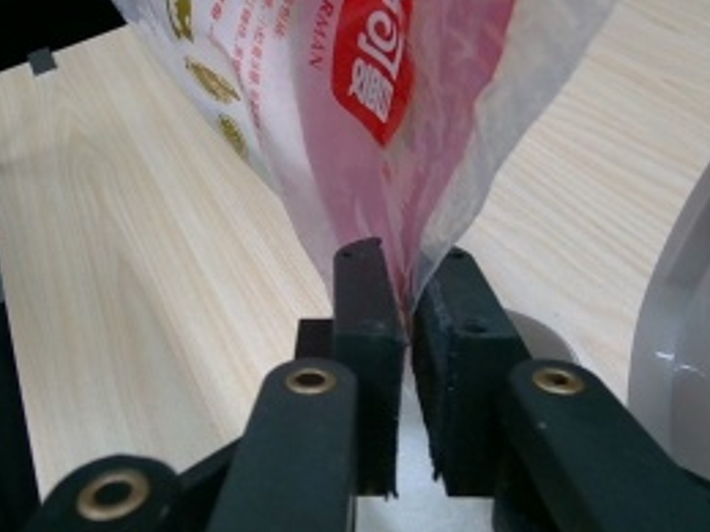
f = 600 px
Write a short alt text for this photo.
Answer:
A black gripper pinches a pink and clear plastic package above a light wood-grain table.
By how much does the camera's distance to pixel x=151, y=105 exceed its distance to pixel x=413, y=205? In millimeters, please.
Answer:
~359 millimeters.
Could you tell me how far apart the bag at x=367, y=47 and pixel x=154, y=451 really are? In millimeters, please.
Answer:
~226 millimeters.
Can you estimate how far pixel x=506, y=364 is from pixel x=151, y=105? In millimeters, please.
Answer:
~440 millimeters.
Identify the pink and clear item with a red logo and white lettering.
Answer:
It is a printed plastic bag or package.
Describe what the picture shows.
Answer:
Seen from the wrist camera, a black two-fingered gripper holds the gathered end of a printed plastic package over a pale wood-grain surface, with part of a smooth greyish-white object at the right edge.
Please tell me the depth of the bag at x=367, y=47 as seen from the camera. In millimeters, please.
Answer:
~93 millimeters.
